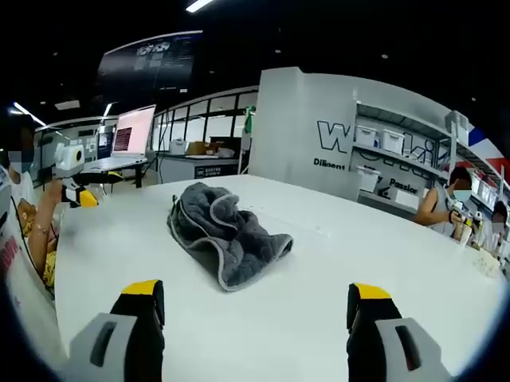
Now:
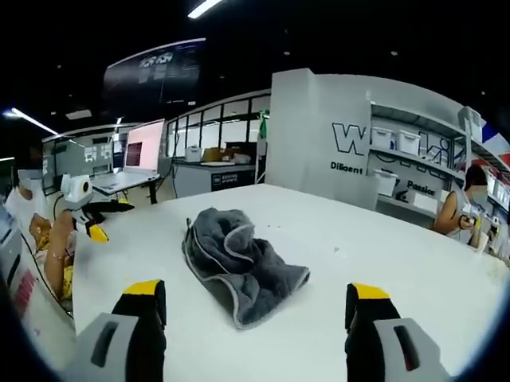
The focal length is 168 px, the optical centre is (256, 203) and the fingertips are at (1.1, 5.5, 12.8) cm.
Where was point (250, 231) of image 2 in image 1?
[234, 201]
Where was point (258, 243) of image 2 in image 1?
[242, 214]
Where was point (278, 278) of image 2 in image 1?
[262, 241]
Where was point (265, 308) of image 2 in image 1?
[250, 271]
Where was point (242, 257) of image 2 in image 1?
[227, 225]
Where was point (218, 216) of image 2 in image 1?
[205, 189]
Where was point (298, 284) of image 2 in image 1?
[282, 249]
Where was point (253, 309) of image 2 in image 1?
[237, 272]
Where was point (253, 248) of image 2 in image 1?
[237, 218]
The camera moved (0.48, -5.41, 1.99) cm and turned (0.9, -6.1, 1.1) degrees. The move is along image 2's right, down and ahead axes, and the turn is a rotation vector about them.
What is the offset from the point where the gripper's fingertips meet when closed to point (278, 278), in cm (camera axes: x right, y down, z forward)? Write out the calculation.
Same point in image 1: (262, 241)
Lens distortion: too large to triangulate
Depth by eye: about 25.7 cm
Right of the camera: about 3.7 cm
Down from the camera: about 12.4 cm
From the fingertips = (right, down, depth) - fingertips = (3.7, 12.4, 25.7) - (1.1, 5.5, 12.8) = (2.6, 6.9, 12.9) cm
Would closing now pinch that exact spot? no
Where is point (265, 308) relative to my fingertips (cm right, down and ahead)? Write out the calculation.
Same point in image 1: (250, 271)
Lens distortion: too large to triangulate
Depth by eye: about 22.7 cm
Right of the camera: about 1.5 cm
Down from the camera: about 16.5 cm
From the fingertips = (right, down, depth) - fingertips = (1.5, 16.5, 22.7) - (1.1, 5.5, 12.8) = (0.4, 11.0, 9.9) cm
Would closing now pinch that exact spot? no
